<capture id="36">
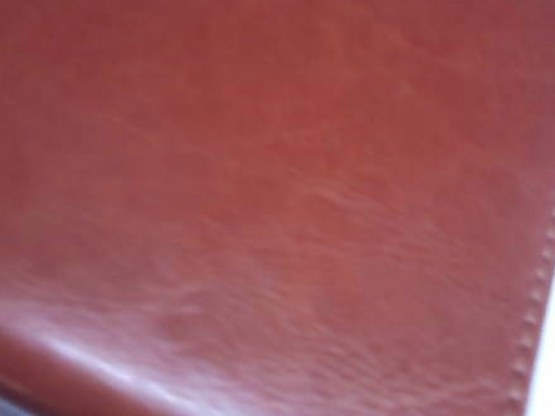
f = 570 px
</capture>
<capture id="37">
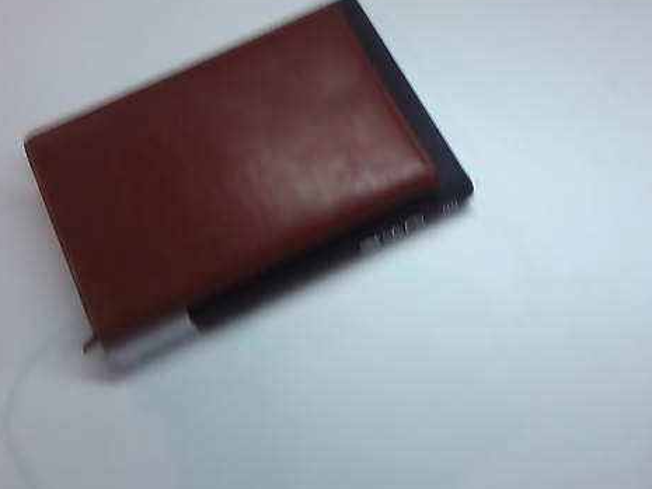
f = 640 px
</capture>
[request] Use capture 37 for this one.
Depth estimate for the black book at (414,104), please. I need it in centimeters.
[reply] 42.3 cm
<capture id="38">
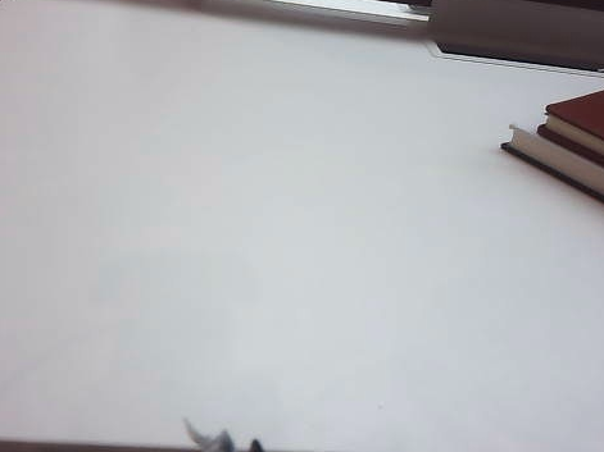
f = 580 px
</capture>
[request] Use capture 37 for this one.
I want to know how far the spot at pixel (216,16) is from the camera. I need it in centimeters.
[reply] 49.7 cm
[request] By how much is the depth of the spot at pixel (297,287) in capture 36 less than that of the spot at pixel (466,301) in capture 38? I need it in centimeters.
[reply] 25.6 cm
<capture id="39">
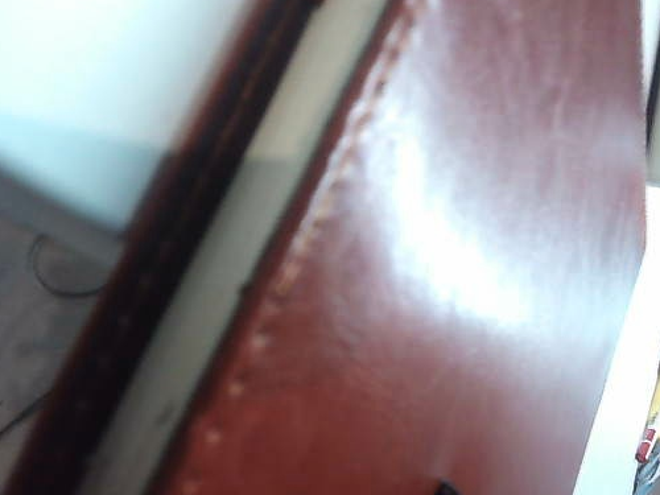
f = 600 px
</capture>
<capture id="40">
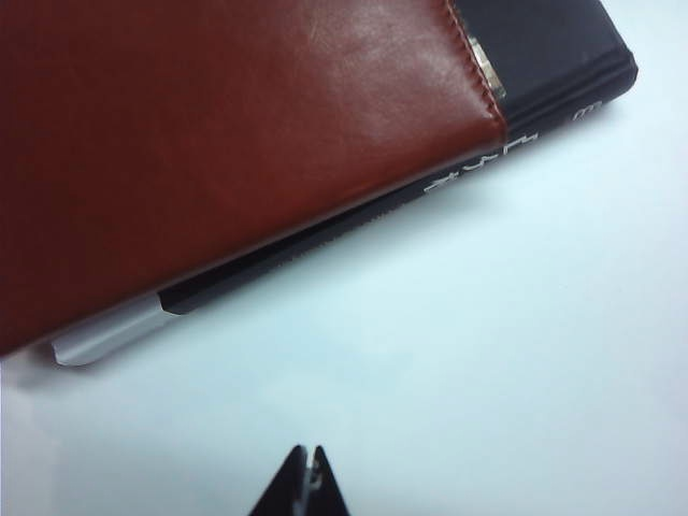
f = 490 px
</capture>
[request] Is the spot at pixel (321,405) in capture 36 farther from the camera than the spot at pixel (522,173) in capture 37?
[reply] no
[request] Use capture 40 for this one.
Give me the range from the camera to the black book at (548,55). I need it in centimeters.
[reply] 17.4 cm
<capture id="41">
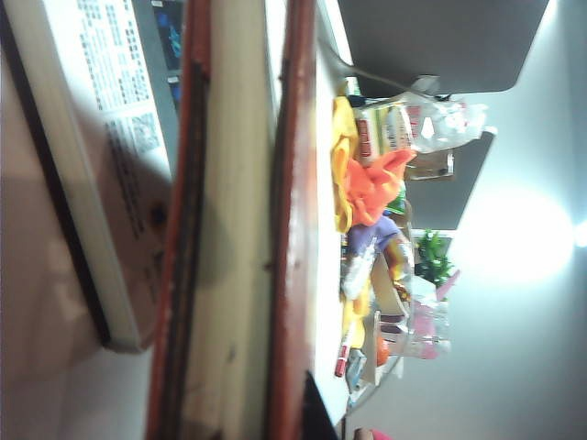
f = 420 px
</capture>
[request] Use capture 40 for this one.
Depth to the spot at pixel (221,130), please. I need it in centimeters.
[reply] 17.4 cm
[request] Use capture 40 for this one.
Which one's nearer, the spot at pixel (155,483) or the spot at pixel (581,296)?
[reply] the spot at pixel (581,296)
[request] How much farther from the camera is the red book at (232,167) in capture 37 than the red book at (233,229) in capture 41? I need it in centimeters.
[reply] 31.9 cm
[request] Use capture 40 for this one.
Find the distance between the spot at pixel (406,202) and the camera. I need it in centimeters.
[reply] 19.9 cm
